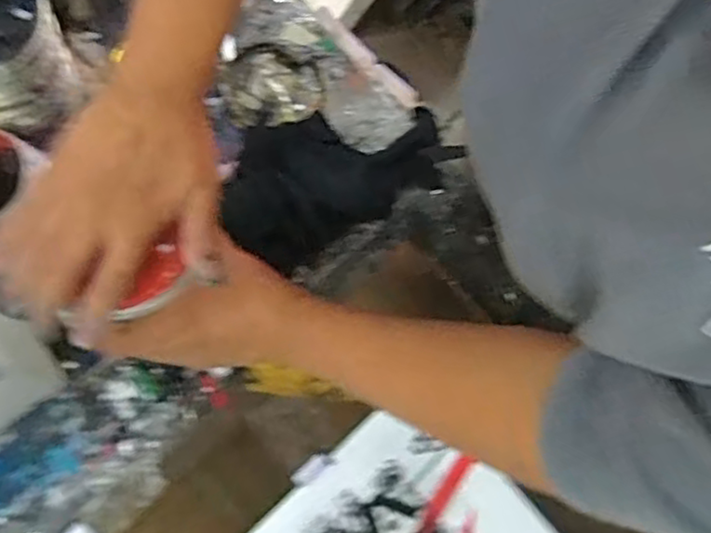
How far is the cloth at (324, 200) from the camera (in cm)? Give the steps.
Opposite edges: (226, 231), (427, 108)
Actual size ≈ 22.2 cm
Size in the image = sqrt((427 - 226)^2 + (231 - 108)^2) = 236 px
Focal length ≈ 680 px
Distance from the camera = focal length * actual size / size in the image = 680 * 22.2 / 236 = 64.0 cm
